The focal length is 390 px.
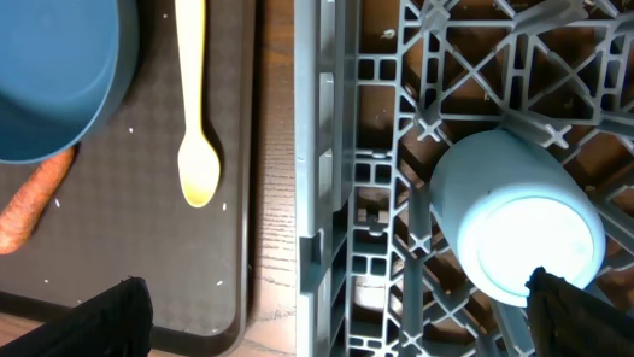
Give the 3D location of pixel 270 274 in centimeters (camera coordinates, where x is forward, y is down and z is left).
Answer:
(31.4, 7.6, 3.6)

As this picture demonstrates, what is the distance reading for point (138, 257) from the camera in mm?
338

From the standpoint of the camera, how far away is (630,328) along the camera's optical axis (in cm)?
6.6

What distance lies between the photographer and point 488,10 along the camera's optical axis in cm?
22.5

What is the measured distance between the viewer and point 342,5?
201 mm

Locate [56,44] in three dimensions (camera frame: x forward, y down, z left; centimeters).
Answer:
(30.2, -10.3, 20.0)

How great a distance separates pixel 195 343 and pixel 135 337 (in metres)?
0.280

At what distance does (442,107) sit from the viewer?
0.244 m

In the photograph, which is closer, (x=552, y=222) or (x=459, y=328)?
(x=552, y=222)

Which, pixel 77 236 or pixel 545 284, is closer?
pixel 545 284

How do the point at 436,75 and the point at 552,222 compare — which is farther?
the point at 436,75

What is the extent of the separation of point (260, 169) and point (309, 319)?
4.99 inches

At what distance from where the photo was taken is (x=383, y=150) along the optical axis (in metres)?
0.255

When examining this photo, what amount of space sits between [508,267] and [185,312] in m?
0.275

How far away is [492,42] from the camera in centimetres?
22.9

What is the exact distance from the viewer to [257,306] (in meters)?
0.325

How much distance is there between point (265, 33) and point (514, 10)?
0.156m

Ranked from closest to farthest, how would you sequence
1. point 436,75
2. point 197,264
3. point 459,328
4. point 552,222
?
point 552,222, point 436,75, point 459,328, point 197,264

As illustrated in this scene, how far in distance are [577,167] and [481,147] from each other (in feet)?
0.283

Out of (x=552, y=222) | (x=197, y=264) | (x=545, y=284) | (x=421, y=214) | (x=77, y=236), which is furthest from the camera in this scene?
(x=77, y=236)

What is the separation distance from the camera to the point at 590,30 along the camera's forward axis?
0.703 ft

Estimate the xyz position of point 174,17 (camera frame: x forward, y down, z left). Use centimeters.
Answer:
(27.6, -11.4, 10.1)

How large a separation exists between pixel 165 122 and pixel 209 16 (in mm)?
86
